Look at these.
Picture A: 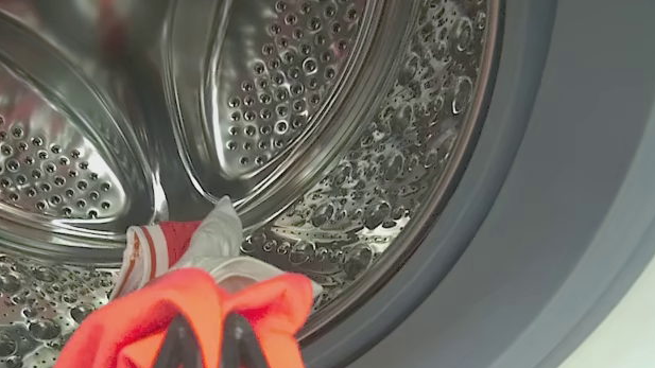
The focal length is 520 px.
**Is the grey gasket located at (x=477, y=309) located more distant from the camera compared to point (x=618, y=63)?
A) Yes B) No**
A

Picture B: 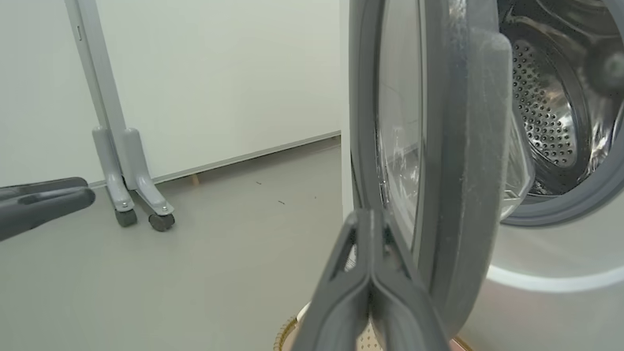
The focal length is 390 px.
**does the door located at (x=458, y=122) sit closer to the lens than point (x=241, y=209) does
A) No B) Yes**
B

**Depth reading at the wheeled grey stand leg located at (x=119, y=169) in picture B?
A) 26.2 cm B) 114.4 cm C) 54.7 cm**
B

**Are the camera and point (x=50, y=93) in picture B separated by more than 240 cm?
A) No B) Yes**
A

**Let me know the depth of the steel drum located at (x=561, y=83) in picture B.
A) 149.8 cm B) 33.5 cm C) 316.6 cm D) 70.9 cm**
B

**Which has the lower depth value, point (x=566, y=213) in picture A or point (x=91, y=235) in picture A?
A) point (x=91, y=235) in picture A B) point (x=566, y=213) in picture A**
B

